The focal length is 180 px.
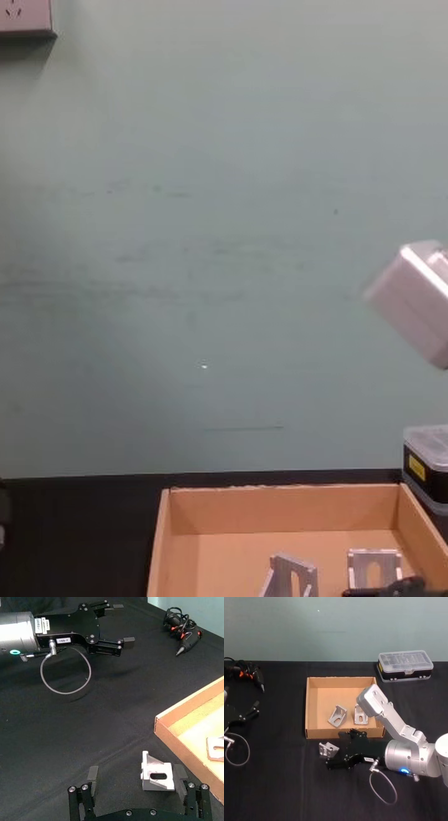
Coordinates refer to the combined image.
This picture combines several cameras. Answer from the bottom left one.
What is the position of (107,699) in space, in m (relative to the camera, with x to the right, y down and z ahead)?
(-0.008, -0.017, 0.341)

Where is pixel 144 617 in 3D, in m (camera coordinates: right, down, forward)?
(0.100, -0.282, 0.560)

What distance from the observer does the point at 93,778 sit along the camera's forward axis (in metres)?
0.146

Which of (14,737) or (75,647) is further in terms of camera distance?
(75,647)

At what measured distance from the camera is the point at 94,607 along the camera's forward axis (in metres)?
0.309

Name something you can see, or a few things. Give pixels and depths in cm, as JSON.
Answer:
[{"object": "iron", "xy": [158, 775], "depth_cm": 23.6}, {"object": "table", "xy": [43, 737], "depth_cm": 29.8}]

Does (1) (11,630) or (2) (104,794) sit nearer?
(2) (104,794)

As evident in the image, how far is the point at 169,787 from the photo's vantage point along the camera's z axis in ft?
0.725

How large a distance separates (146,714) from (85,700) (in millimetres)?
116

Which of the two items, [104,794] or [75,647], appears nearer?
[104,794]

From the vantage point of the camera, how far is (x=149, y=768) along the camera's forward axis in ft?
0.782

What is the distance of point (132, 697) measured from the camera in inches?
13.38

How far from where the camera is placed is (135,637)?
0.488m

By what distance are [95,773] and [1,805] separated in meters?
0.164

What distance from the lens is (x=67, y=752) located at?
0.275 m

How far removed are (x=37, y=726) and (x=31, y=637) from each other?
140 mm

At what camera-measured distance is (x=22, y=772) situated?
261mm

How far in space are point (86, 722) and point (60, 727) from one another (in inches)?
1.64
